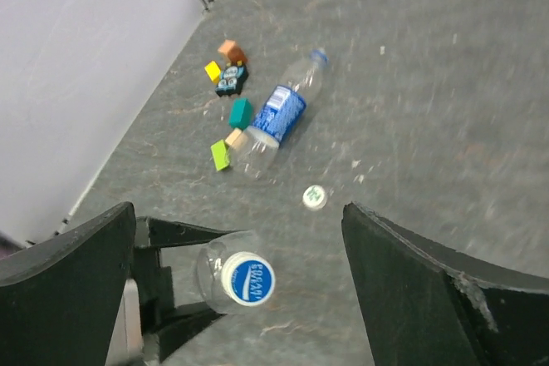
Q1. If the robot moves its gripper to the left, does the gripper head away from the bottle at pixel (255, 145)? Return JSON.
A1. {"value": true}

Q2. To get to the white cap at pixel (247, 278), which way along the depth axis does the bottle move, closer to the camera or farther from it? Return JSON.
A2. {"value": "closer"}

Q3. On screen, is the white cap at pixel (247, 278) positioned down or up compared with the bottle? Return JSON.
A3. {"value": "down"}

